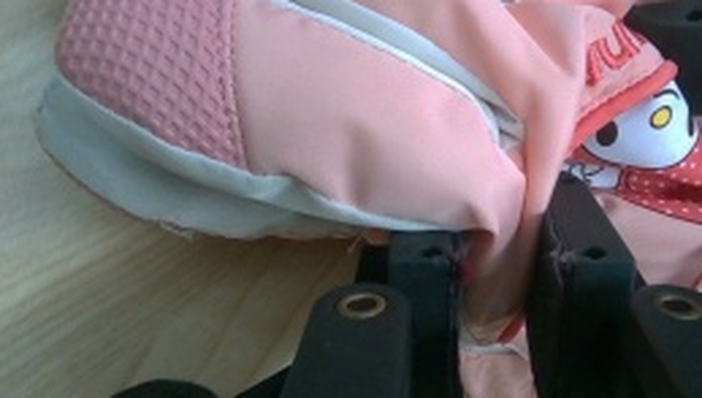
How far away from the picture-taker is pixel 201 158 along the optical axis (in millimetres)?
74

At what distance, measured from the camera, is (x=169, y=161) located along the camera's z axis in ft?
0.245

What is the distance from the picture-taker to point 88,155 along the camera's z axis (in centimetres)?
7.9

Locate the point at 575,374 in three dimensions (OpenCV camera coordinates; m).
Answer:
(0.029, 0.023, 0.074)

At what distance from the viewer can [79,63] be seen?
0.238 ft

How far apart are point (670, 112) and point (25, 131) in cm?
11.9

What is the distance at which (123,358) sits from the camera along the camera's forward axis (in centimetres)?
11.7

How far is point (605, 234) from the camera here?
7.6 cm

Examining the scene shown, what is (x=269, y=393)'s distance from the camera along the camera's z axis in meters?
0.067

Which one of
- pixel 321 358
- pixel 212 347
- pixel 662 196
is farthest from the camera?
pixel 212 347

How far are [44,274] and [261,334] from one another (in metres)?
0.042

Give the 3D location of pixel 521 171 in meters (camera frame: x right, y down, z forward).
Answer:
(0.025, -0.004, 0.084)

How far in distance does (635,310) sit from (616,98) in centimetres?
3.9

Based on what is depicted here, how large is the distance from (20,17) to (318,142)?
8.9 cm

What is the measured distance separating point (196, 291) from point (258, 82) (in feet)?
0.212

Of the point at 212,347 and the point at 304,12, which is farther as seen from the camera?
the point at 212,347

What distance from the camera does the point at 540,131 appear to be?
8.1cm

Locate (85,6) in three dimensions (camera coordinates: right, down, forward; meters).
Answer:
(-0.031, -0.023, 0.074)

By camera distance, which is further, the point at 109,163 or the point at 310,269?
the point at 310,269

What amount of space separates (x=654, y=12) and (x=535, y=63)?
2.8 cm

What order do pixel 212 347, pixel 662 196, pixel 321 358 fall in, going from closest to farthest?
1. pixel 321 358
2. pixel 662 196
3. pixel 212 347

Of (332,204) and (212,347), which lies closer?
(332,204)

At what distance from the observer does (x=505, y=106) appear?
0.081 meters
